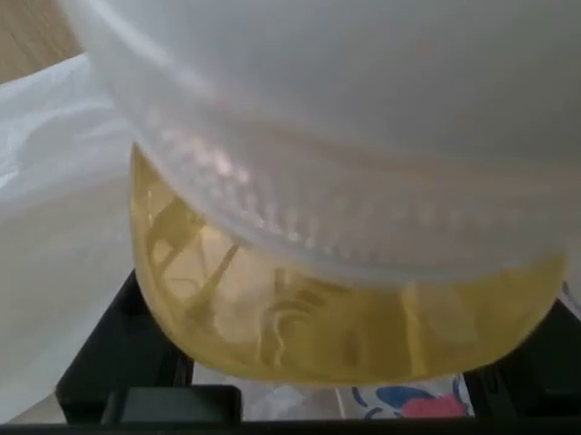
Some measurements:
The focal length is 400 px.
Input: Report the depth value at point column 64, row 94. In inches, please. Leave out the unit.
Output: 9.8
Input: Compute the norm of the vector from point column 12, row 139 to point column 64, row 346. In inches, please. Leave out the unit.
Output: 5.6
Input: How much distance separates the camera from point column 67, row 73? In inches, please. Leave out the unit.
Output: 10.2
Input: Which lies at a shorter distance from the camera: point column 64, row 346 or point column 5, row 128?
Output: point column 64, row 346
